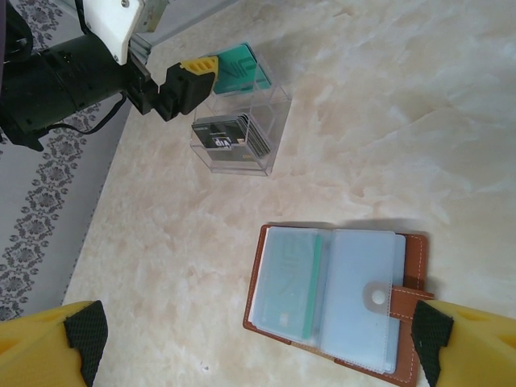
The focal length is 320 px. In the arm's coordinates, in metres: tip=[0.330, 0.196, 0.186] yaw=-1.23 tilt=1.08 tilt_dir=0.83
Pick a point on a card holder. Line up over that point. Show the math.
Card holder: at (404, 297)
Spot straight below the gripper: (428, 333)
Offset right in the image ≈ -0.006 m
Offset up in the image ≈ 0.022 m
Image right, in the arm's axes = (cos(yaw), sin(yaw)) = (cos(-1.23), sin(-1.23)) = (0.334, -0.942)
Image up, in the arm's axes = (-sin(yaw), cos(yaw)) = (0.942, 0.334)
Move = offset right × image right + offset up × image up = -0.006 × (0.334, -0.942) + 0.022 × (0.942, 0.334) = (0.019, 0.013) m
Goal = tip + move = (0.330, 0.196) + (0.019, 0.013) = (0.349, 0.209) m
Length of the move = √(0.019² + 0.013²) = 0.023 m
Already lined up (within 0.02 m)? 0.023 ≥ 0.02, so no
